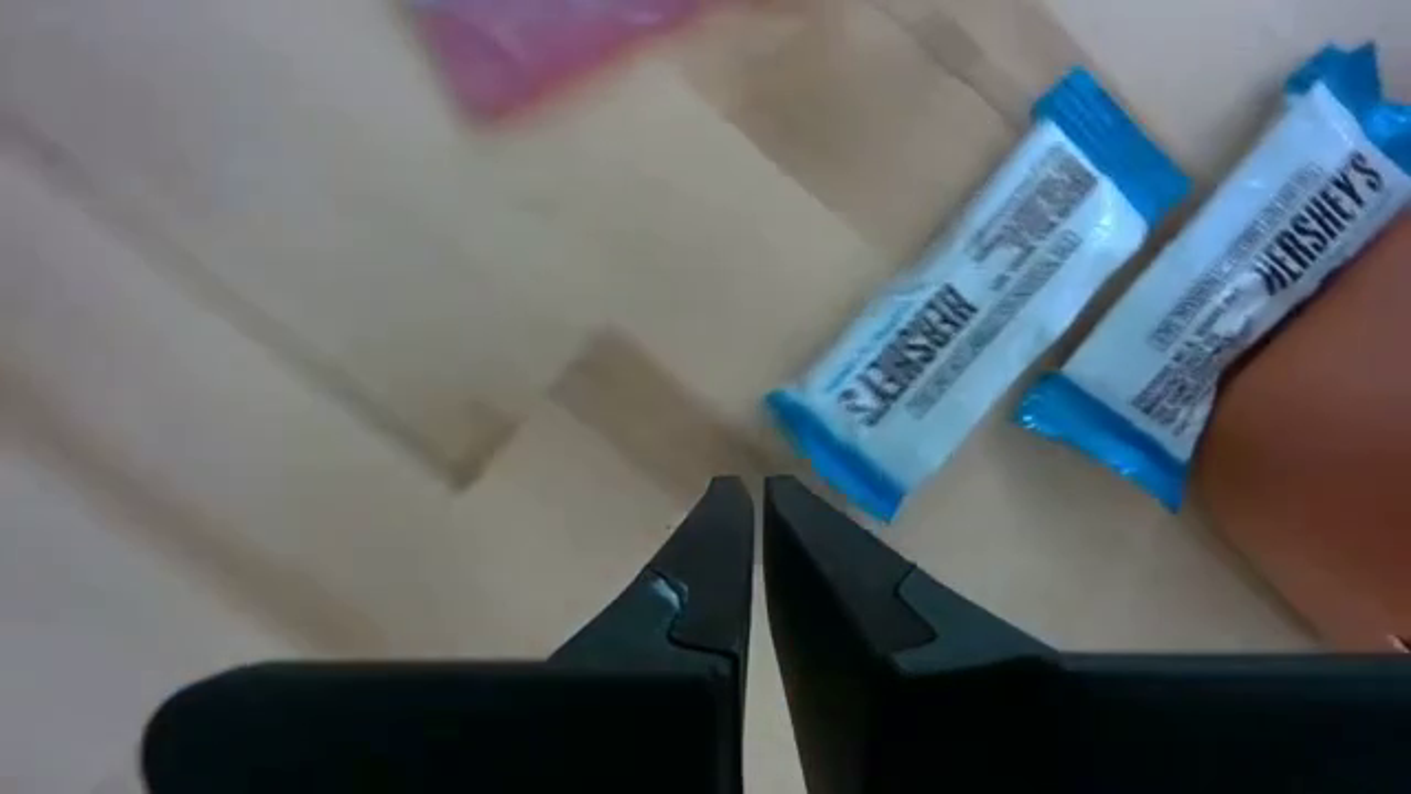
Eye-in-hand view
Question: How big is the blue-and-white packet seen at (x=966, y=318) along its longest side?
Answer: I make the blue-and-white packet seen at (x=966, y=318) about 88mm.

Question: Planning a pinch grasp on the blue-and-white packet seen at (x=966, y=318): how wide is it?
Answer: That'd be about 29mm.

